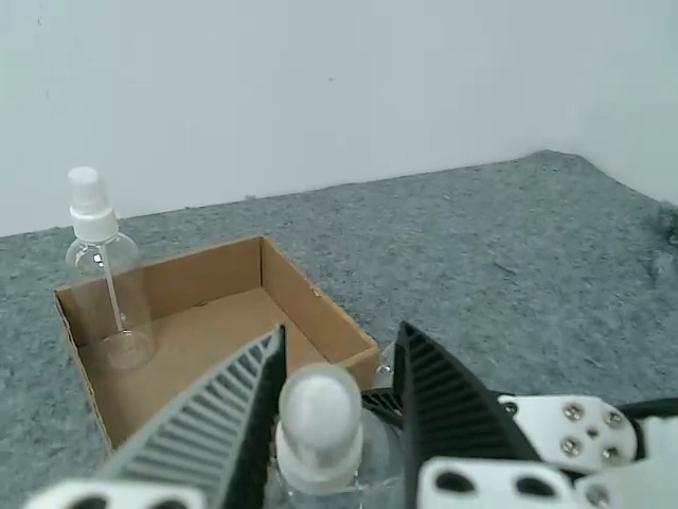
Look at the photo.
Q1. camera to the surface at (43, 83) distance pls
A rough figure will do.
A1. 439 mm.

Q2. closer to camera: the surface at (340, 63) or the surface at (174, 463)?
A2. The nearer one is the surface at (174, 463).

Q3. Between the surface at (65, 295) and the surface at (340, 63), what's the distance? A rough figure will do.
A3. About 365 mm apart.

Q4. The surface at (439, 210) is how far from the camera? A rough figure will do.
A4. Around 601 mm.

